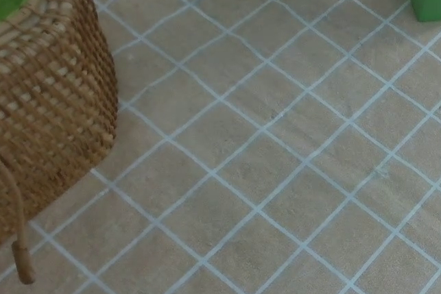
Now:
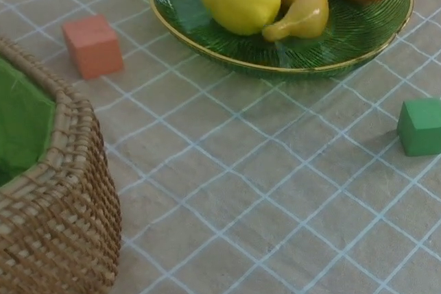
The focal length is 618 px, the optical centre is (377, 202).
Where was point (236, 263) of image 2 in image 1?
[239, 129]
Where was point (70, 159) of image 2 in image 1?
[55, 5]
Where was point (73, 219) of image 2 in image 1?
[63, 72]
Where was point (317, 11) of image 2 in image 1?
out of view
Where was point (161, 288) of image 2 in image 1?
[162, 152]
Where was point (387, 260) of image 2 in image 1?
[396, 129]
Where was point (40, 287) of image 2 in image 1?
[34, 143]
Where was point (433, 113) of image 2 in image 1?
out of view
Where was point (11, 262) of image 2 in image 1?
[0, 114]
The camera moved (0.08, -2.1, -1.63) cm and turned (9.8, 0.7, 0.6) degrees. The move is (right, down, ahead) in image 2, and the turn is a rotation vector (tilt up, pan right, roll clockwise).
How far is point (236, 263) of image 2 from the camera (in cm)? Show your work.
In image 1: (239, 129)
Lens distortion: small
Corrected for the turn = (239, 129) rotated by (-9.8, -0.7, -0.6) degrees = (232, 237)
Disparity in y = 237 - 263 = -26 px
Pixels from centre = 237 - 202 = 35 px
Depth = (focal length * move down - pixels from centre * move ahead) / disparity = (618 * (-2.1) - 35 * (-1.63)) / (-26) = (-1297.8 - (-57.05)) / (-26) = -1240.75 / (-26) = 47.7 cm
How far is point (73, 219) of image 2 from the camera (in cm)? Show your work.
In image 1: (63, 72)
Lens distortion: small
Corrected for the turn = (63, 72) rotated by (-9.8, -0.7, -0.6) degrees = (59, 182)
Disparity in y = 182 - 219 = -37 px
Pixels from centre = 182 - 202 = -20 px
Depth = (focal length * move down - pixels from centre * move ahead) / disparity = (618 * (-2.1) - (-20) * (-1.63)) / (-37) = (-1297.8 - 32.6) / (-37) = -1330.4 / (-37) = 36.0 cm
